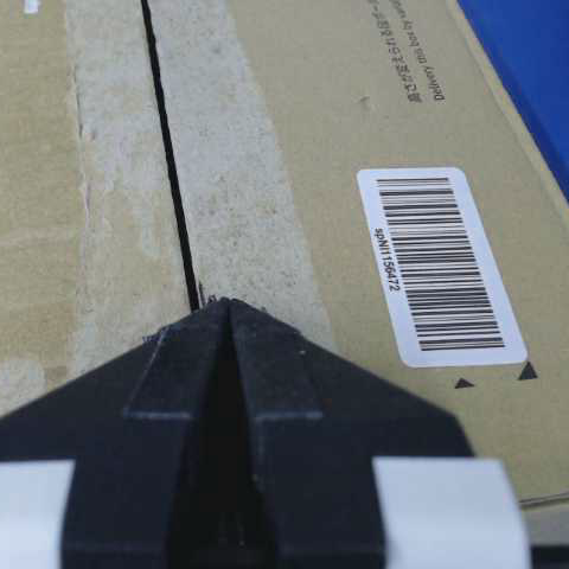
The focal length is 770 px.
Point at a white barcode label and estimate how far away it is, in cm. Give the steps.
Location: (452, 314)
Edges: (382, 280), (490, 254)
Apparent size = sqrt((490 - 382)**2 + (280 - 254)**2) = 111 px
Real size ~ 2.7 cm
Distance from the camera = focal length * real size / apparent size = 770 * 2.7 / 111 = 18.7 cm
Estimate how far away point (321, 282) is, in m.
0.178
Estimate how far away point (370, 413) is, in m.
0.087
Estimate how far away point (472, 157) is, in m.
0.192
